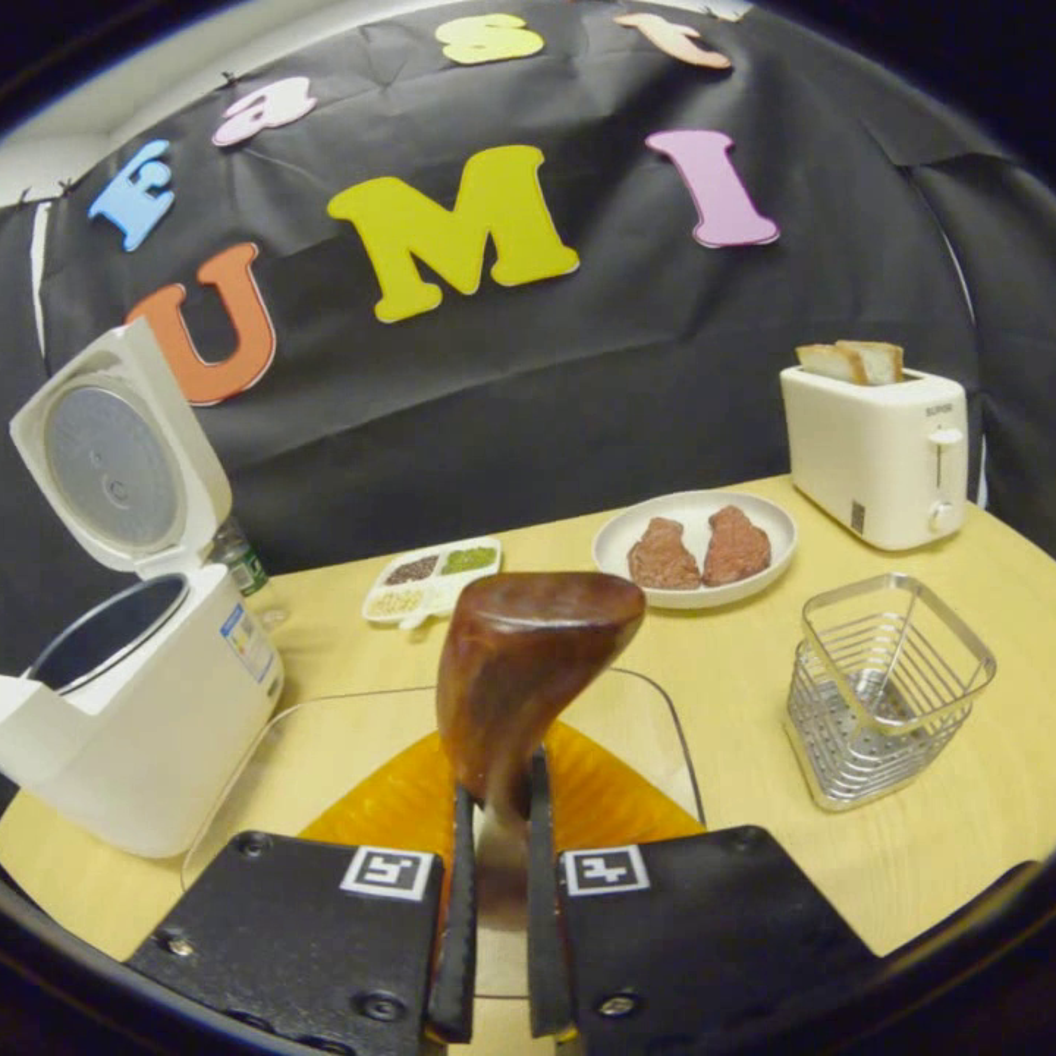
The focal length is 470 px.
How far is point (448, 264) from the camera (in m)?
0.646
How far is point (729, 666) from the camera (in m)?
0.310
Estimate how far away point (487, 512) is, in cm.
84.8
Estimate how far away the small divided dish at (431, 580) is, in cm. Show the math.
Physical size ≈ 18.6 cm
Edge pixels: (361, 609), (502, 555)
Size in the image = √((502 - 361)² + (609 - 555)²) = 151 px
Distance = focal length · physical size / size in the image = 470 · 18.6 / 151 = 57.9 cm
